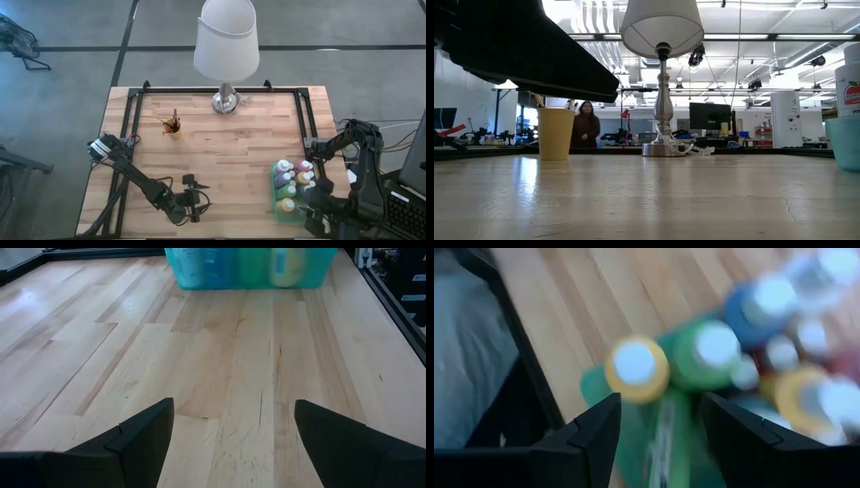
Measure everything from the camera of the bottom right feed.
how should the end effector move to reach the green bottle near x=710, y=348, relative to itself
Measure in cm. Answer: About 3.2 cm to the right, 1.7 cm up and 4.1 cm forward.
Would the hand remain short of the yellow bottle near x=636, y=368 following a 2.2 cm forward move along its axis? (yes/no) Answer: yes
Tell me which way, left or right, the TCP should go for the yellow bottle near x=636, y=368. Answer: Left, that's it.
